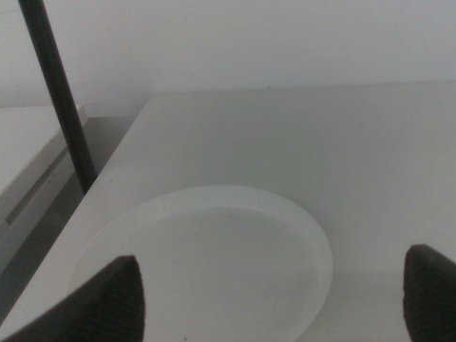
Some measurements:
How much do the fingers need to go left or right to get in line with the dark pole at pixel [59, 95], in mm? Left by 194mm.
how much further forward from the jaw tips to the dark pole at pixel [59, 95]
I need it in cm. Around 30.2cm.
